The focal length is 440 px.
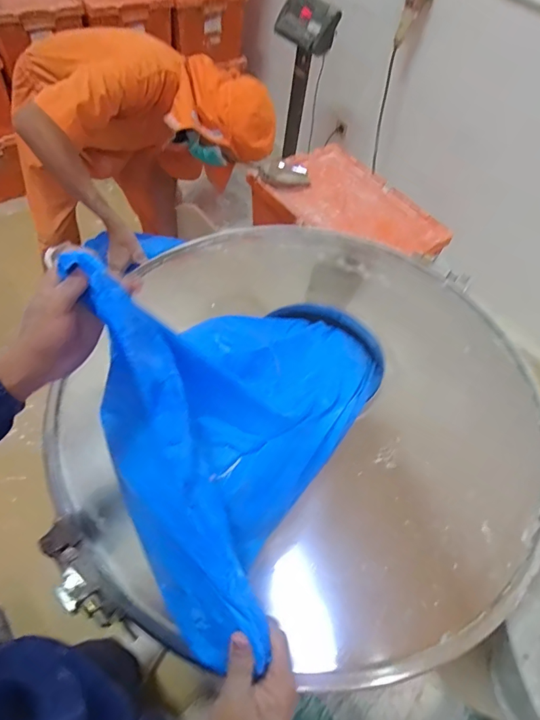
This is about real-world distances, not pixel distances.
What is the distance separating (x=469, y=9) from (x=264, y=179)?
1266mm

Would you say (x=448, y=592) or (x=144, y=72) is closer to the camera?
(x=448, y=592)

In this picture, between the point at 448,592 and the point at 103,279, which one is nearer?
the point at 103,279

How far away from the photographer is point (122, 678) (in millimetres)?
1104

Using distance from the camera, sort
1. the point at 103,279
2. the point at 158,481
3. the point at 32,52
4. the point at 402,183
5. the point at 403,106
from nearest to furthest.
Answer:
the point at 103,279 < the point at 158,481 < the point at 32,52 < the point at 403,106 < the point at 402,183

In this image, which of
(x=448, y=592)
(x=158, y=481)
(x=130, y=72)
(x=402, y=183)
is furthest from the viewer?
(x=402, y=183)

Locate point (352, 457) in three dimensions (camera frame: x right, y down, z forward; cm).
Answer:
(11.1, 13.1, 59.0)

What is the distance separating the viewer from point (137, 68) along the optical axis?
976 mm

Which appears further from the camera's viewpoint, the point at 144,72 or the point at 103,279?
the point at 144,72

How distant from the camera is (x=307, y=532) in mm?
578

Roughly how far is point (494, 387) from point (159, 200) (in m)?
1.444

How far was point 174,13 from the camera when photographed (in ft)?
7.568

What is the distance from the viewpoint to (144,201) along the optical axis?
1749 millimetres

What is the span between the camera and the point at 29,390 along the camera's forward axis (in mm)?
422

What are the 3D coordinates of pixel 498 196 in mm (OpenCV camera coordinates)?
(1252, -899, 2403)

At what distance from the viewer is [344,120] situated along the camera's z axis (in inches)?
94.44

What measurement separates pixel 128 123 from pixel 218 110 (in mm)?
237

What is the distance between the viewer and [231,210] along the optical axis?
7.906 ft

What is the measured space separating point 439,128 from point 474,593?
94.79 inches

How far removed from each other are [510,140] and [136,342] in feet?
8.468

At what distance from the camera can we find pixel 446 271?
889 millimetres

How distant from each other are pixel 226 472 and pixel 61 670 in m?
0.227

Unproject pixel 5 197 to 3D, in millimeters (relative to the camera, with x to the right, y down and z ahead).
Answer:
(-1433, -881, 2376)
